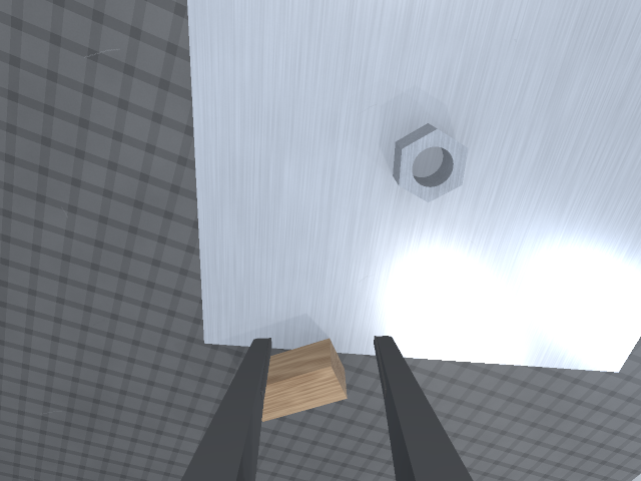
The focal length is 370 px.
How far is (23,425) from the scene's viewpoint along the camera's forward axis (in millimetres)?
348

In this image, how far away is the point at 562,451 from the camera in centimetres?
37.1

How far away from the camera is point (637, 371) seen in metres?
0.324

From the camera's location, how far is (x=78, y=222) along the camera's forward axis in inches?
10.15

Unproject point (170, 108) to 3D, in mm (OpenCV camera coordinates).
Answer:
(-90, -79, 225)

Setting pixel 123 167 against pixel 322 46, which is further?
pixel 123 167

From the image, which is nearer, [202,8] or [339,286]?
[202,8]

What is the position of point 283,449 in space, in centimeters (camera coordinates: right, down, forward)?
(-3.6, 20.5, 36.6)

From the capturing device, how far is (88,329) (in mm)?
299

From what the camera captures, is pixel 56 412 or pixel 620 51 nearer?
pixel 620 51

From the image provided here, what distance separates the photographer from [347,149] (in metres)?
0.237

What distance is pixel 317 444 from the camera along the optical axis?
0.363 meters

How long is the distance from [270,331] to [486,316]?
0.563ft

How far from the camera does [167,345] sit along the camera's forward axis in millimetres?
307

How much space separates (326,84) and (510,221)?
156 mm

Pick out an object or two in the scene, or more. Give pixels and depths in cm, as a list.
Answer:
- nut (442, 175): 23.3 cm
- block (303, 380): 28.3 cm

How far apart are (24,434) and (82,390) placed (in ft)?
0.299

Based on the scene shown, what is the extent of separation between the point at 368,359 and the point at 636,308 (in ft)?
0.704
